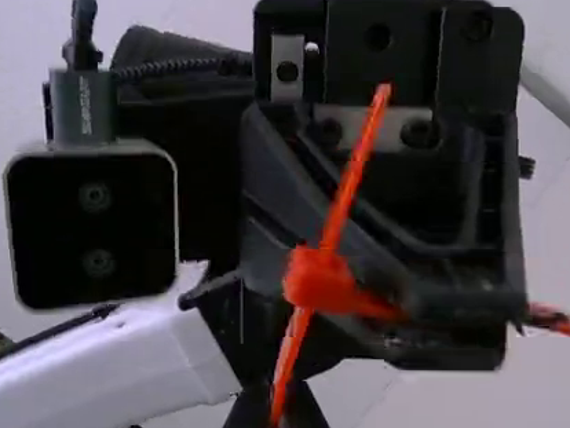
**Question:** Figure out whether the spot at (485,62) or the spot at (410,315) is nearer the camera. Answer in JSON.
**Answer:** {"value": "spot at (410,315)"}

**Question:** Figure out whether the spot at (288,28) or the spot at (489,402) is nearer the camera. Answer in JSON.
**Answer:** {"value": "spot at (288,28)"}

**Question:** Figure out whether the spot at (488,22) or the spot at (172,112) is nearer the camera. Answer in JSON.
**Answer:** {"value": "spot at (488,22)"}

